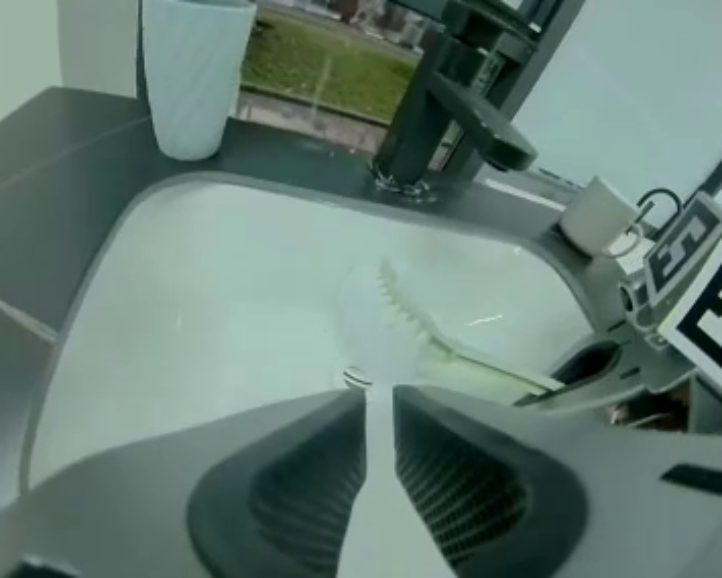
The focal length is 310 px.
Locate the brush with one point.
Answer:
(407, 316)

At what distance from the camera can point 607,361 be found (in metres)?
0.197

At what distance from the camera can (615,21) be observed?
570mm

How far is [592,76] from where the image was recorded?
2.424 feet

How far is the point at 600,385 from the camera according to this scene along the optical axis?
165mm

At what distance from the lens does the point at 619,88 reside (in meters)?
0.772

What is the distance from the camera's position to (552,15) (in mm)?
544

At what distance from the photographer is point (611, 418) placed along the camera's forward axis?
157 millimetres
